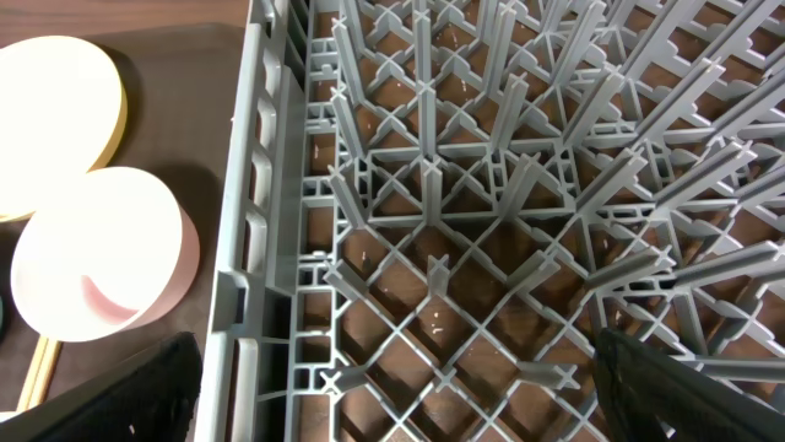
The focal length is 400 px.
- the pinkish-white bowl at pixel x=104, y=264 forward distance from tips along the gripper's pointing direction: 7.4 inches
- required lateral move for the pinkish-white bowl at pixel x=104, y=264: left
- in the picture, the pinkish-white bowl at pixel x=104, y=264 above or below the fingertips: above
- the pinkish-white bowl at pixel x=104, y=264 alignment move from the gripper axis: 8.7 inches left, then 3.4 inches down
